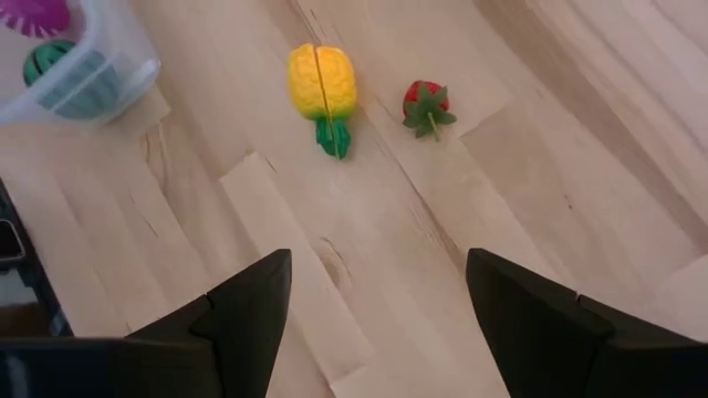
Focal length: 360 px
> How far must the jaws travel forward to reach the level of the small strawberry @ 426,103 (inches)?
~6.0 inches
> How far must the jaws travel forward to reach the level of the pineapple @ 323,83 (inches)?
~6.3 inches
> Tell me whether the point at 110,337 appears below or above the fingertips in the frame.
below
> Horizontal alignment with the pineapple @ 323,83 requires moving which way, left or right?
left
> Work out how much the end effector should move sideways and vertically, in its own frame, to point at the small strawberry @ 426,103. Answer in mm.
right by 39 millimeters, then up by 33 millimeters
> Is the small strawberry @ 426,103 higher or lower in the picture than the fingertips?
higher
